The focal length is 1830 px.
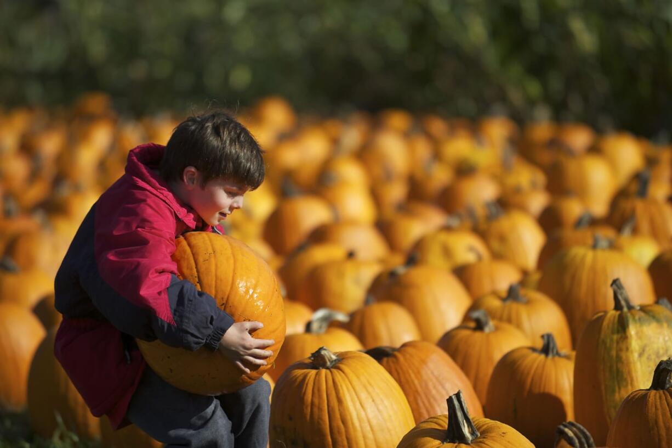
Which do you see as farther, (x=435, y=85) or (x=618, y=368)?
(x=435, y=85)

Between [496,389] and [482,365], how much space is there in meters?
0.45

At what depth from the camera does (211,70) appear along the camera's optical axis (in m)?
25.7

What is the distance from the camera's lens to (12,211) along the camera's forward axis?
548 inches

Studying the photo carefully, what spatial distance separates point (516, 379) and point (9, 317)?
10.7ft

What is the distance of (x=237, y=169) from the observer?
582cm

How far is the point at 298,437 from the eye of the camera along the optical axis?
6.39m

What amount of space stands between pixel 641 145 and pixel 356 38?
782 centimetres

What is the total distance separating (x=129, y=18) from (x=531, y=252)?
53.4 ft

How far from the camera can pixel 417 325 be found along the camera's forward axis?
9711mm

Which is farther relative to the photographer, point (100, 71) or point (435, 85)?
point (100, 71)

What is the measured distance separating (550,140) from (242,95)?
30.0 ft

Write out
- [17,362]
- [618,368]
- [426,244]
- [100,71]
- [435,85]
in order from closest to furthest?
[618,368] < [17,362] < [426,244] < [435,85] < [100,71]

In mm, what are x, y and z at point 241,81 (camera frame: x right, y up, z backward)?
(-1349, 2030, -26078)

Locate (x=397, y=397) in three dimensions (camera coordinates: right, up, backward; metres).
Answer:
(0.22, -0.62, -6.55)

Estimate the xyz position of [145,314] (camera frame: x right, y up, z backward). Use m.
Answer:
(-0.56, -0.27, -5.37)

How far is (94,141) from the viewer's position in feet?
65.8

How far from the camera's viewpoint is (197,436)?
5934 mm

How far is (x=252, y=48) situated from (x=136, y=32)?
1873mm

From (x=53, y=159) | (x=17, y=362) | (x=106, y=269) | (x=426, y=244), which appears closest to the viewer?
(x=106, y=269)

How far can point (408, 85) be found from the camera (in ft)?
79.9

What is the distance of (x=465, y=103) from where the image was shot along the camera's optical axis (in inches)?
899

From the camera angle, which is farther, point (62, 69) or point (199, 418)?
point (62, 69)
